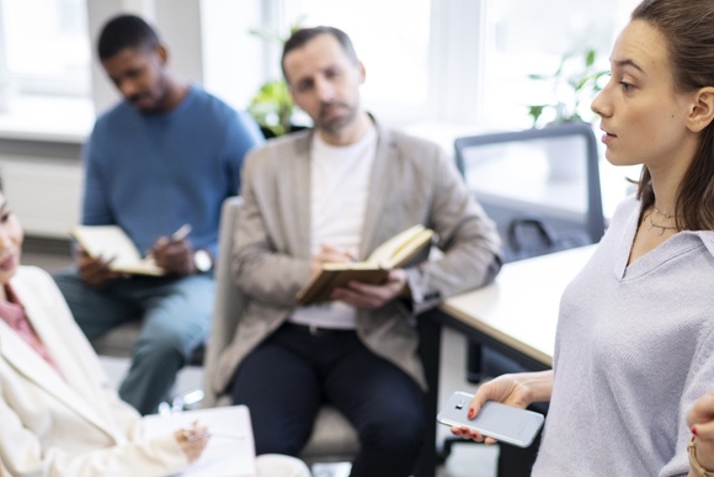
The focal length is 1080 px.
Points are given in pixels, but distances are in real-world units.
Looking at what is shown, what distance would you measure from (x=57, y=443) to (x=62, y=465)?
0.11 metres

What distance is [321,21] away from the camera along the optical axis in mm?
4678

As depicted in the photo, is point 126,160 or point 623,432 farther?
point 126,160

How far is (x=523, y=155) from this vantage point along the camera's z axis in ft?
10.1

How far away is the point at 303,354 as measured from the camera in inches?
102

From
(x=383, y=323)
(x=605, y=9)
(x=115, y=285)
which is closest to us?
(x=383, y=323)

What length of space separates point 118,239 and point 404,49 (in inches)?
76.0

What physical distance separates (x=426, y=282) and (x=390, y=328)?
0.55ft

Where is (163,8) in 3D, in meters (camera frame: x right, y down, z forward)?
(-0.81, -0.96, 4.58)

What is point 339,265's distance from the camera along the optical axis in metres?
2.36

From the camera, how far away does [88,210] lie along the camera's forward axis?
340cm

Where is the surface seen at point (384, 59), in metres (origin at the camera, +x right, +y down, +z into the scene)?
(0.12, -0.76, 4.70)

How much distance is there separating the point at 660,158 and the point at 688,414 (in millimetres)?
354

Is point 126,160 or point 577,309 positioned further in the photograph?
point 126,160

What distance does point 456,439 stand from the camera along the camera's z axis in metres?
3.27

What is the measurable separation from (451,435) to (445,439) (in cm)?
2

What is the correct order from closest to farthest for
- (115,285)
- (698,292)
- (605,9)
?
(698,292) → (115,285) → (605,9)

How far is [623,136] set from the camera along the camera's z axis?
136 cm

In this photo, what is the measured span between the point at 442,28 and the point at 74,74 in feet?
6.63

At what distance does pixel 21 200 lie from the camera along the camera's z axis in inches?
200

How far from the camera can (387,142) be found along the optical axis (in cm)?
269

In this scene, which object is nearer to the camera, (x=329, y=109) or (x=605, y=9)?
(x=329, y=109)

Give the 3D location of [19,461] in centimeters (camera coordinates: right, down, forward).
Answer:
(-59, 39, 187)
